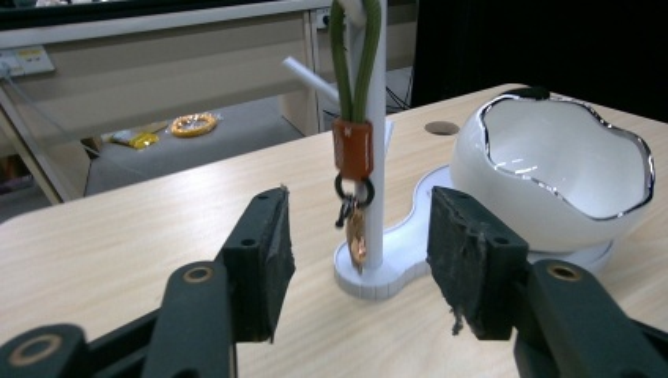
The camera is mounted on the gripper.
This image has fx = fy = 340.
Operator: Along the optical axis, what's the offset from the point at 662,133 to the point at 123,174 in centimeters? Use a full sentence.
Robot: Subtracting the depth of the point at 662,133 from that of the point at 123,174 gives 125 cm.
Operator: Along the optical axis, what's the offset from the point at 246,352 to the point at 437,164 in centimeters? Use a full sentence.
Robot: Subtracting the depth of the point at 246,352 from that of the point at 437,164 gives 19 cm.
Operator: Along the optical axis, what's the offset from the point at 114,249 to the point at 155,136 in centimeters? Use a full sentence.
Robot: Subtracting the depth of the point at 114,249 from that of the point at 155,136 gives 172 cm.
